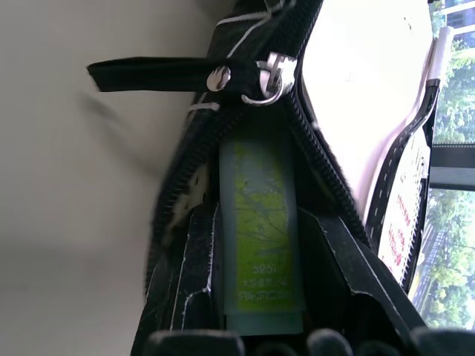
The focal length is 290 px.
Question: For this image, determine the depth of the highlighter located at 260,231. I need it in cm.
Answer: 7.7 centimetres

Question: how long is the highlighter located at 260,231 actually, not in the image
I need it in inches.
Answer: 2.1 inches

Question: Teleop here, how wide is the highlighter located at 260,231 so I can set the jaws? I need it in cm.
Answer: 1.9 centimetres

